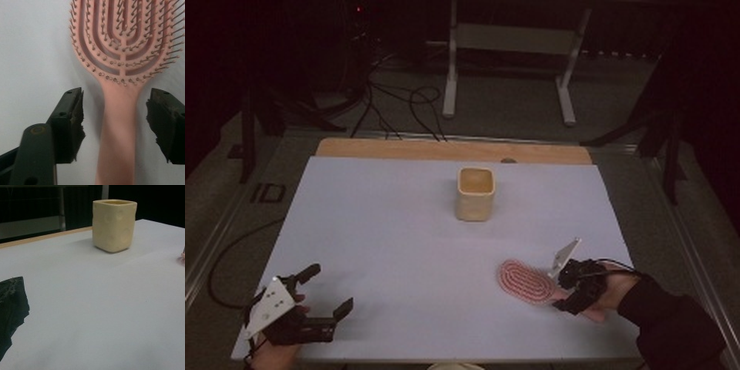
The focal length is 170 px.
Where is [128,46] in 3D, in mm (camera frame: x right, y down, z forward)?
(23, -30, 108)

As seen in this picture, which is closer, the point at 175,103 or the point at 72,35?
the point at 175,103

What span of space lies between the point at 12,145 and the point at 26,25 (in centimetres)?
9.2

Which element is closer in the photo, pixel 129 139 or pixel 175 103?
pixel 175 103

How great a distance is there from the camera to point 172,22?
0.109 meters

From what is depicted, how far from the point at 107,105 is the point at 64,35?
0.060 meters

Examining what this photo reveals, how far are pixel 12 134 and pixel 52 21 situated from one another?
9.0cm

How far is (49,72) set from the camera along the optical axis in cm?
12.6

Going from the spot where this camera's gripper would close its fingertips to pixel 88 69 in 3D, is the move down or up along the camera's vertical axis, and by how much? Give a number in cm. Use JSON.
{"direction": "up", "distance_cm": 2.1}

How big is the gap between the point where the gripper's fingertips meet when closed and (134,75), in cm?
2.2

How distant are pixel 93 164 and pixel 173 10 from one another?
0.125m

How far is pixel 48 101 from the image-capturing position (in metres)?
0.128

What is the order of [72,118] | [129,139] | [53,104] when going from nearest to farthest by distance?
[72,118] → [129,139] → [53,104]

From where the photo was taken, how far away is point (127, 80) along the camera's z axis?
4.23 inches

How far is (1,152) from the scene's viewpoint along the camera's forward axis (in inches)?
5.25

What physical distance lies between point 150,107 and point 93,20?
67 millimetres

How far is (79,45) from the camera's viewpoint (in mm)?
112

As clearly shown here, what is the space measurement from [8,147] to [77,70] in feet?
0.264

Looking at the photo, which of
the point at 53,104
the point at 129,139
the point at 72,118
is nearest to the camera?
the point at 72,118

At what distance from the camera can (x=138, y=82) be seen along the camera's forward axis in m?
0.107

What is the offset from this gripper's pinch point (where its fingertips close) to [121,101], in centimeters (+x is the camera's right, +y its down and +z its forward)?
(0.5, -0.1, -0.5)

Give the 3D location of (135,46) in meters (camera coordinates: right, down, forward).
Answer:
(0.028, -0.030, 0.108)

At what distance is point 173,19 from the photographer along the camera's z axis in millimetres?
118

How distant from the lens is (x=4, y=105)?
129 mm

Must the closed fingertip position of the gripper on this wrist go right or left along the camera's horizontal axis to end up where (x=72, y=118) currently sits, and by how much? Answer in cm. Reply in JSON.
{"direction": "left", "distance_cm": 2.2}

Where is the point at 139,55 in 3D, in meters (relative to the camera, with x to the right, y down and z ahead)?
(0.031, -0.024, 0.109)

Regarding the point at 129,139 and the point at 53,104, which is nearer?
the point at 129,139
